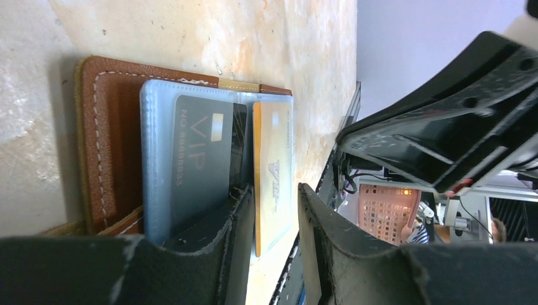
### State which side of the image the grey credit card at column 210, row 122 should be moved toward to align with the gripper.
right

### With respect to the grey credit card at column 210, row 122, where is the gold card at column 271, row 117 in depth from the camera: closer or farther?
farther

